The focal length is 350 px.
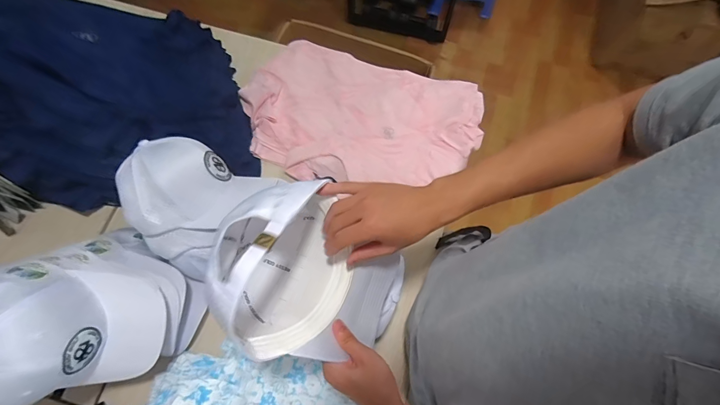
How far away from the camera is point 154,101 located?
671mm

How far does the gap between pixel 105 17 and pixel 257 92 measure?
1.168 feet

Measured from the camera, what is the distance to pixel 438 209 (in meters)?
0.42

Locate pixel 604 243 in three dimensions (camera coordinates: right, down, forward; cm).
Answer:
(18.5, 3.1, 26.8)

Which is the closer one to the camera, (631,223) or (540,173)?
(631,223)

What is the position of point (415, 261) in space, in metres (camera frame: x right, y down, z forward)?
(0.109, 0.116, 0.696)

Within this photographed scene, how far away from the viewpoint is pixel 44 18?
0.70 metres

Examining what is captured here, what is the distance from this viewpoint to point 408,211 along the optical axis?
0.41 m

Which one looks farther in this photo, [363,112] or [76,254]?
[363,112]

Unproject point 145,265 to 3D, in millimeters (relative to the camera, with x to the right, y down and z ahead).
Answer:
(-357, 104, 589)

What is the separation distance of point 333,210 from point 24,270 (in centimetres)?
41.1

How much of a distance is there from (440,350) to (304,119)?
0.56m

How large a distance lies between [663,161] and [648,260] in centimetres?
7.8

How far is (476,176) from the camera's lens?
41.4 cm

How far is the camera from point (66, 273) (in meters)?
0.49

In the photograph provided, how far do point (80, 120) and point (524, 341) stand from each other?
759 millimetres

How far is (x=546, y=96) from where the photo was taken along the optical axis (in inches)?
65.84

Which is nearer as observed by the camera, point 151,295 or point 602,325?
point 602,325

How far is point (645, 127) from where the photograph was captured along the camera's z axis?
339mm

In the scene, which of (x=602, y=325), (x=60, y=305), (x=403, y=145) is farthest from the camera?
(x=403, y=145)

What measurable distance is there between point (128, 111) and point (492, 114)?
1495 millimetres

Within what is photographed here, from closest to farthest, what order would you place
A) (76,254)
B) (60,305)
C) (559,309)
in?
1. (559,309)
2. (60,305)
3. (76,254)

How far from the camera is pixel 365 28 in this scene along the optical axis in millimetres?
1847
